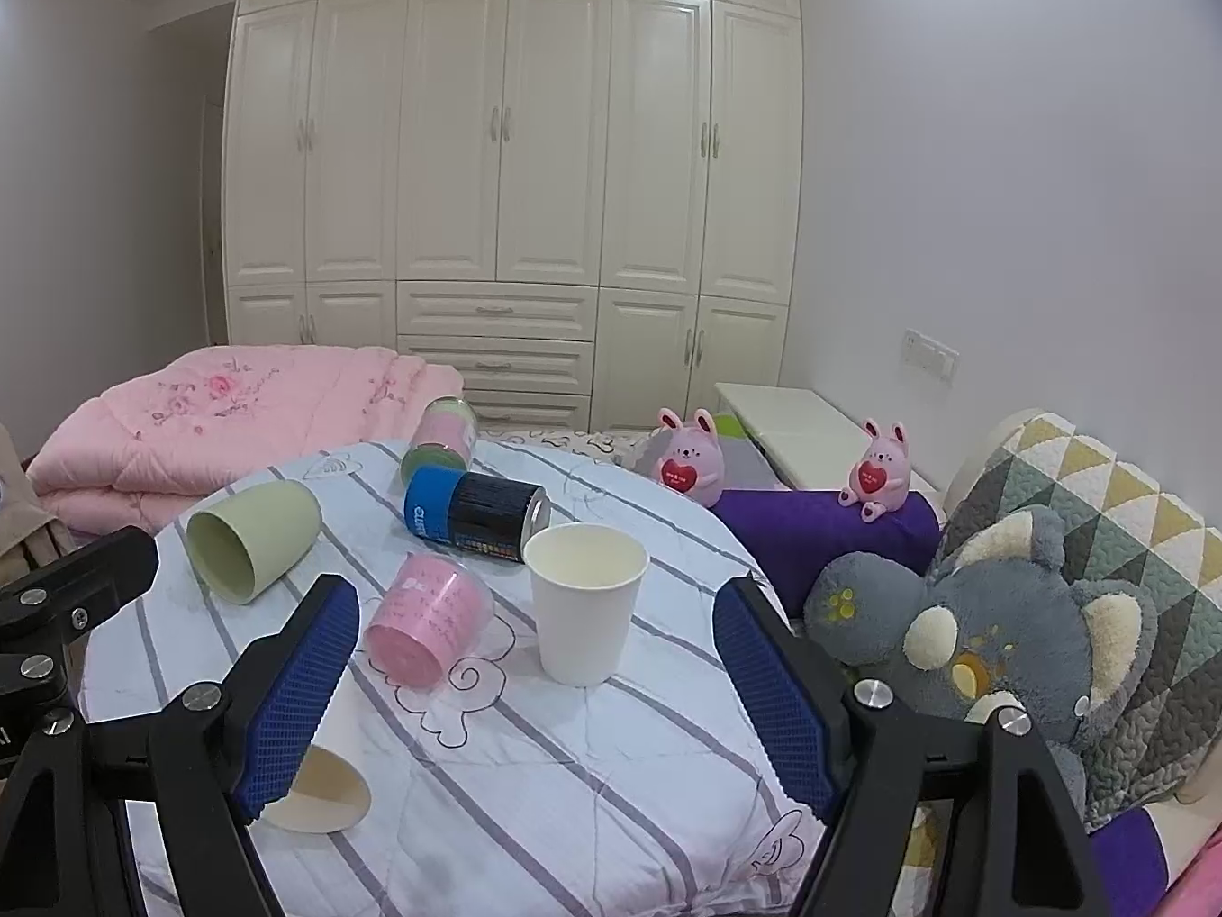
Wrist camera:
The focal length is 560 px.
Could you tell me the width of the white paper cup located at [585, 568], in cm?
6.0 centimeters.
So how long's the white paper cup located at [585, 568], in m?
0.099 meters.
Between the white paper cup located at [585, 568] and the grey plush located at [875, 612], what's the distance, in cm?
59.1 centimeters.
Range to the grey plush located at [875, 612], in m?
0.669 meters.
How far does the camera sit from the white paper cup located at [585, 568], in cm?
34.7 centimeters.
